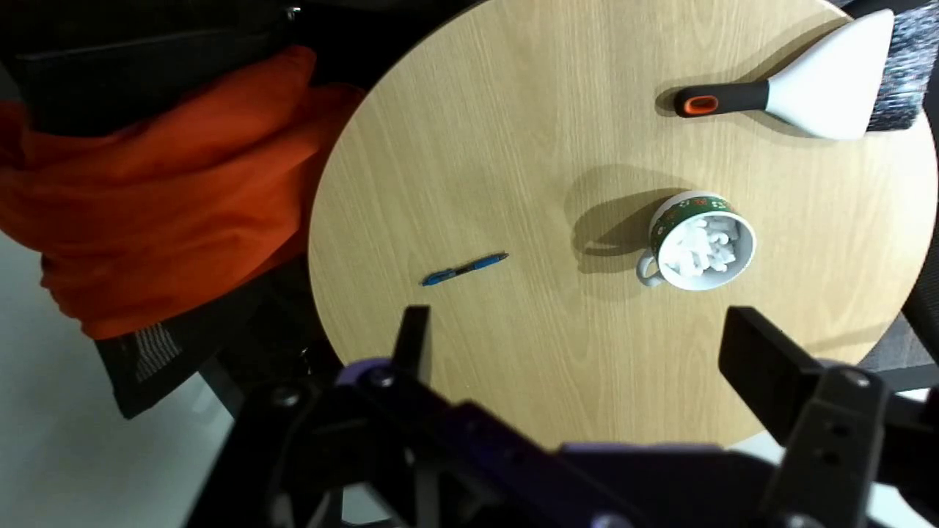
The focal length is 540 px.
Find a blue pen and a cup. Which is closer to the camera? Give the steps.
Blue pen: pixel (487, 261), depth ≈ 80.0 cm
Cup: pixel (689, 206), depth ≈ 68.4 cm
Comparison: 68.4 < 80.0
Answer: cup
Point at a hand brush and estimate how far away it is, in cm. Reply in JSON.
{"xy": [846, 92], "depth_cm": 61.6}
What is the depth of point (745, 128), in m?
0.678
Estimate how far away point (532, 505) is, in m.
0.073
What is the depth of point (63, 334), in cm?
136.5
